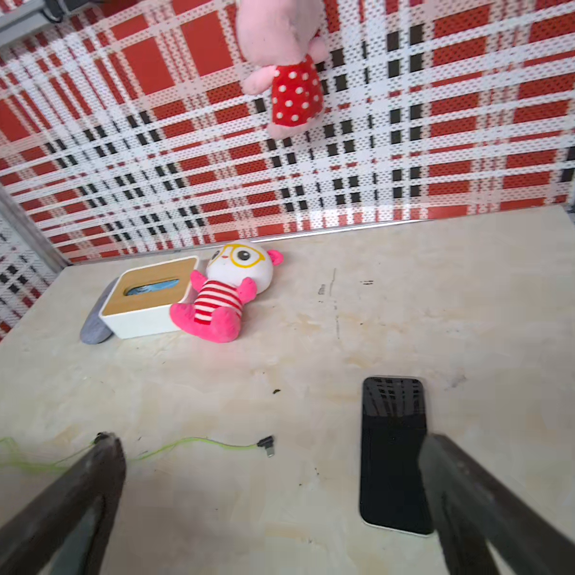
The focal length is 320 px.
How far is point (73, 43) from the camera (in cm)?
55.0
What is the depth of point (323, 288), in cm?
55.2
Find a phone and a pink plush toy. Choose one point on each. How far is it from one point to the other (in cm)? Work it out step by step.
Phone: at (394, 424), depth ~ 36.2 cm
Pink plush toy: at (241, 268), depth ~ 52.9 cm
Difference in the image plane ~ 25.2 cm
Depth difference = 52.9 - 36.2 = 16.7 cm
Total distance = sqrt(difference in the image plane**2 + depth difference**2) = sqrt(25.2**2 + 16.7**2) = 30.2 cm
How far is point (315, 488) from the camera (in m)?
0.348
